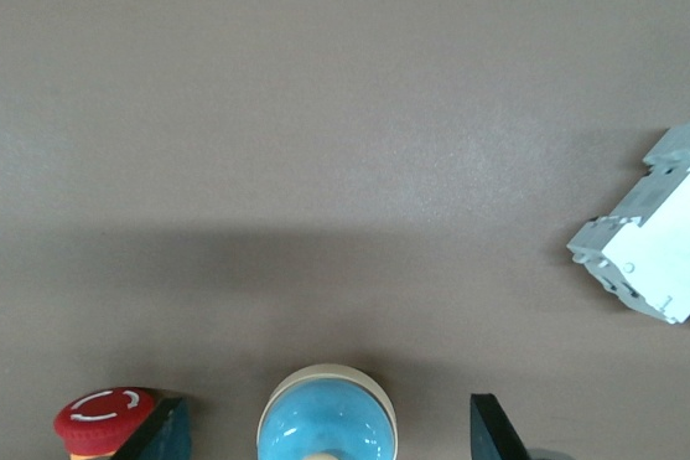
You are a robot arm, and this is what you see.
[request] Sweeping the white breaker-like block near 673,249 away from the red-topped button near 94,425 means moving it which way in the image, right or left?
[reply] Right
[request] In the camera image, which one lacks the other on its right side: the white breaker-like block near 673,249 or the red-topped button near 94,425?
[reply] The white breaker-like block
